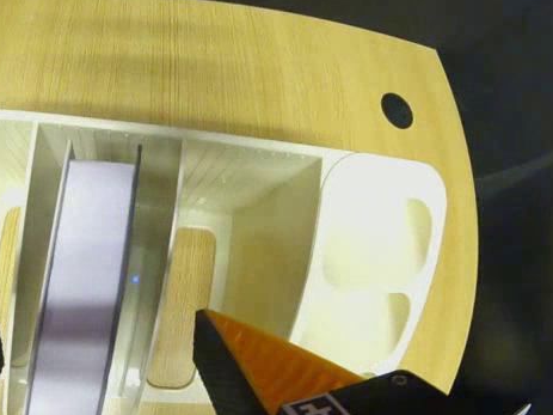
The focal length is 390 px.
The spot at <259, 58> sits 41.8 centimetres from the camera.
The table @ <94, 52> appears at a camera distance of 35.2 centimetres.
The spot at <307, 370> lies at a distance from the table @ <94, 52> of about 40.1 centimetres.
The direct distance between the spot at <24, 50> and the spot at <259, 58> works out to 27.5 centimetres.
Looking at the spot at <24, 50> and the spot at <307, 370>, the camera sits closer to the spot at <307, 370>.
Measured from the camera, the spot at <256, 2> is 41.4 centimetres away.
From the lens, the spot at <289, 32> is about 44.2 centimetres away.
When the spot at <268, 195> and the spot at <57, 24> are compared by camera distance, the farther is the spot at <57, 24>.
